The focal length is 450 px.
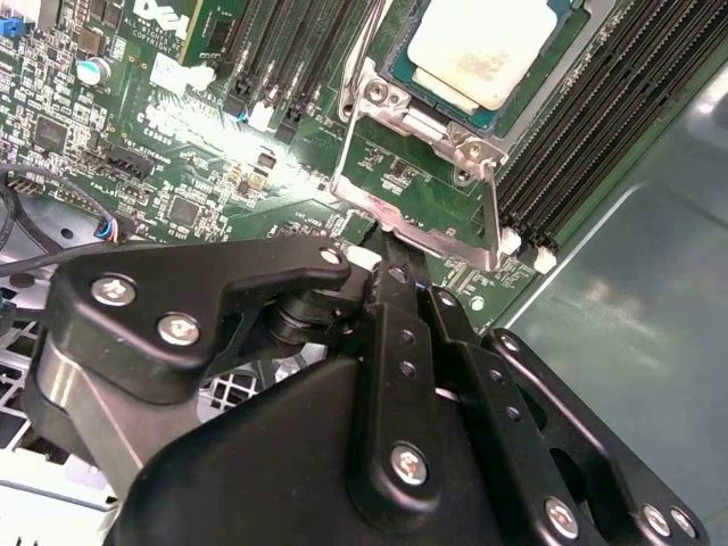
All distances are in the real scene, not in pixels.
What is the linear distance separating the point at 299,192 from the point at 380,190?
0.035 metres

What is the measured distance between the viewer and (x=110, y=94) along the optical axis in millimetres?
174

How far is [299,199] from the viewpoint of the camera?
0.655 ft

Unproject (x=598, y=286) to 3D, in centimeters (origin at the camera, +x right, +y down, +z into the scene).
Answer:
(9.9, 0.6, 18.8)

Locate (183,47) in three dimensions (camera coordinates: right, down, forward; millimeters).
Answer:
(-54, -68, 136)

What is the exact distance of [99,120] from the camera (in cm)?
17.9

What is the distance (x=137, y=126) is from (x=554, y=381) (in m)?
0.177

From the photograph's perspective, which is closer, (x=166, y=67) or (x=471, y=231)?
(x=166, y=67)

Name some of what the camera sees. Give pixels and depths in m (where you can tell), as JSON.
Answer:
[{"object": "pale silvery cpu", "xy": [484, 51], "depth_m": 0.162}, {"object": "silvery cpu cover", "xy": [425, 237]}, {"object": "thin metal lever rod", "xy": [366, 44], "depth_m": 0.165}]

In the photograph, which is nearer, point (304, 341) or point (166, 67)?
point (304, 341)

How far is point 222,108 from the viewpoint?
16.1 cm

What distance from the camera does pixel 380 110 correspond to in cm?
17.5

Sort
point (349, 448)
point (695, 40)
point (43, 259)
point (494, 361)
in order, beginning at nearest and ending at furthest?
point (349, 448) → point (494, 361) → point (695, 40) → point (43, 259)

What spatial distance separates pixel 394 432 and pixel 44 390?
2.21 inches

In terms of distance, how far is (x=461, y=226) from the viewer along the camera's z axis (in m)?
0.208

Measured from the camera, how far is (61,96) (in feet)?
0.570

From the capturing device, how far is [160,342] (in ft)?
0.215

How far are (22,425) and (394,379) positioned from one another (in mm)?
180
